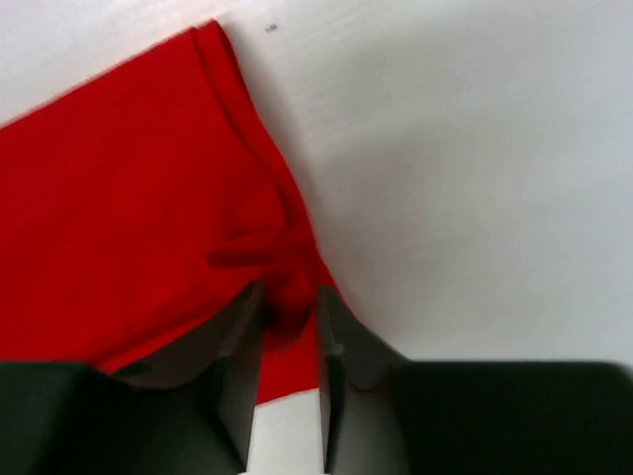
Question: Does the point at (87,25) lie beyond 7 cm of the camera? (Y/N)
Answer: Y.

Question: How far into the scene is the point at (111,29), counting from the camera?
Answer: 14.7 cm.

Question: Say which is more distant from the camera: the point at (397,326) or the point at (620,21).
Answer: The point at (397,326).

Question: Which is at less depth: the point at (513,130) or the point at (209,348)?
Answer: The point at (209,348).

